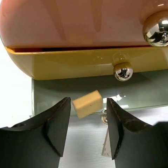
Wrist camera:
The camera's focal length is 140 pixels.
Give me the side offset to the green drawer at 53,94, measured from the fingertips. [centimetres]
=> Left: 4.7 centimetres
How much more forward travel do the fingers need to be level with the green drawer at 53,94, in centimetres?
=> Around 2.5 centimetres
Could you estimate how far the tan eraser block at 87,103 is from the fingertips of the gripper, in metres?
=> Around 0.005 metres
